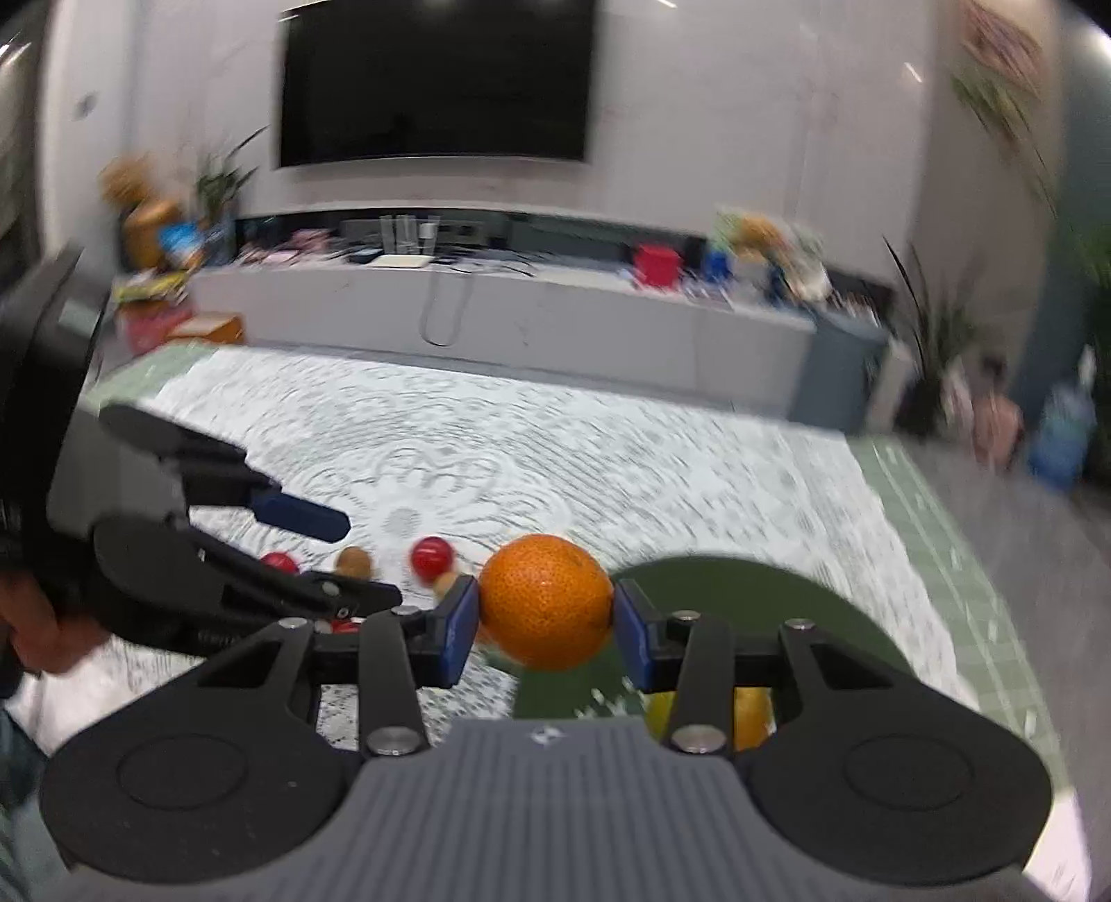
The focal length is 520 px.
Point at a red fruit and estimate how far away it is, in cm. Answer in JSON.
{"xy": [430, 558], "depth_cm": 33.4}
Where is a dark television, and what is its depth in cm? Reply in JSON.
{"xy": [383, 76], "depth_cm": 136.6}
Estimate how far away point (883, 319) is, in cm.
161.6
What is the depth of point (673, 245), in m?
1.685
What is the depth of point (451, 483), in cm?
44.0
